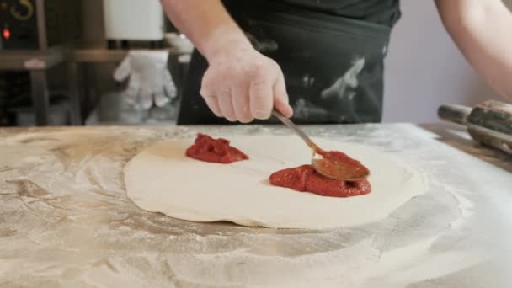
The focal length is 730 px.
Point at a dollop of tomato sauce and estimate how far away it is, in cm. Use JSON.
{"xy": [317, 183], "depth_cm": 83.3}
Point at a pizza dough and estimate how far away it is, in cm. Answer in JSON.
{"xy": [253, 186], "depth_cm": 84.9}
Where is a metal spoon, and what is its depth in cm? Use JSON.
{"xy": [327, 159], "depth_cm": 88.7}
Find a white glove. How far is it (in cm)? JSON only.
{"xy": [146, 78], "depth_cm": 157.3}
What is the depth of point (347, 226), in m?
0.764
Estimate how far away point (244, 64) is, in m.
0.855
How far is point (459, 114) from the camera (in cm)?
111.5
